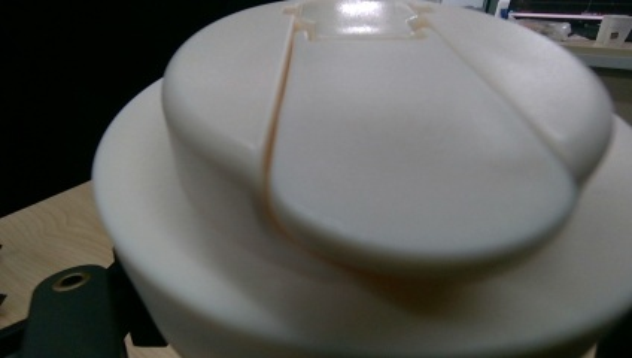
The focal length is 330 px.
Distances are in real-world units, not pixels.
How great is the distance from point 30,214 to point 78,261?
15.3 centimetres

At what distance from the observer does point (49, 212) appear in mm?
448

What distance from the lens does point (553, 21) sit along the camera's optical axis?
147.1 cm

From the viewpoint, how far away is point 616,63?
1.17m

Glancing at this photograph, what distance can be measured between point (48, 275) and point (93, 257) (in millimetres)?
43

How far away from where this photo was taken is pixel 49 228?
41.9cm

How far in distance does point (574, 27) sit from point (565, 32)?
93mm

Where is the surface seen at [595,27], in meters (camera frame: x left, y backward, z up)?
(-1.218, -1.402, 0.657)

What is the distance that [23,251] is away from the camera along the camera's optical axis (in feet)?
1.26

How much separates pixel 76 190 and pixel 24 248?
128mm

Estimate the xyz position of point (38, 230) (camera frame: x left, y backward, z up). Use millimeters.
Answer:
(358, -415, -67)

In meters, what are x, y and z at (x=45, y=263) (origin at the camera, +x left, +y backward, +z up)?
(0.308, -0.366, -0.096)

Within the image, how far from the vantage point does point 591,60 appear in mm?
1198

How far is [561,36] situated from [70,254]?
1.85 meters

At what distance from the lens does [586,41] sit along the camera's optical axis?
1339 mm

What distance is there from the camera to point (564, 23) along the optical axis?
56.64 inches

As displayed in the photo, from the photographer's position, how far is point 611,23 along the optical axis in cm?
124.2
